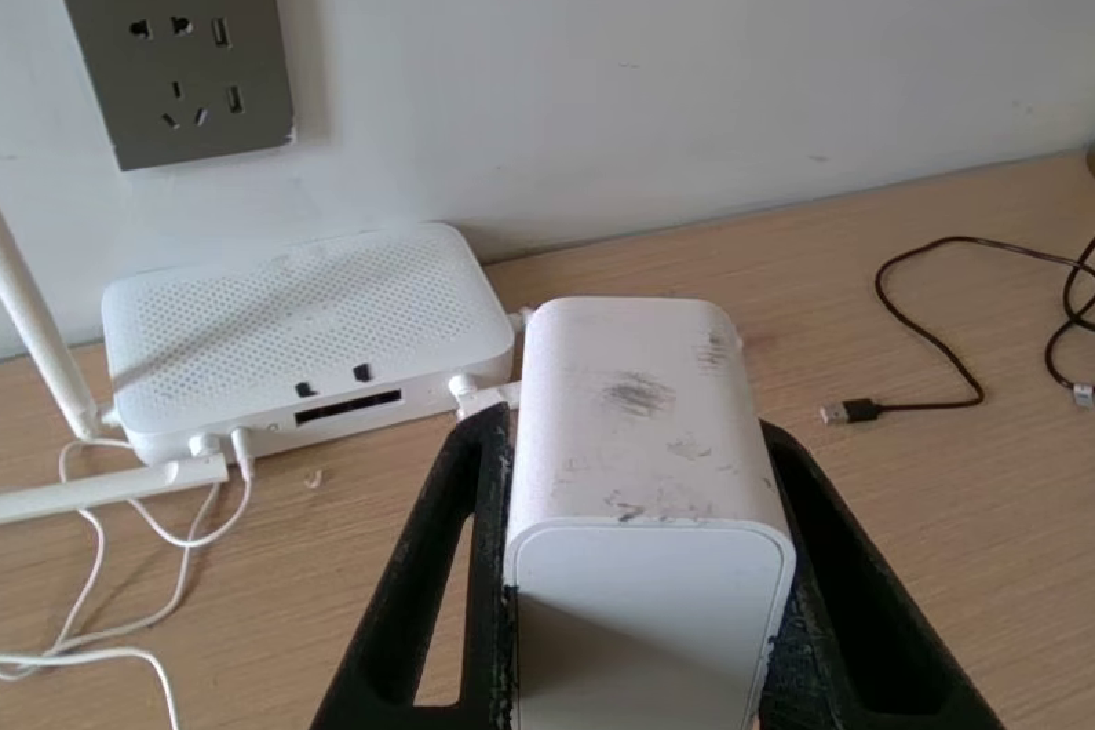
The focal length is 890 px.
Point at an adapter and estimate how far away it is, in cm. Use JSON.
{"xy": [645, 550], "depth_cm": 9.1}
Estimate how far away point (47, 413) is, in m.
0.457
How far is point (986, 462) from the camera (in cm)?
45.6
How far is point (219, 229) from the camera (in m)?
0.465
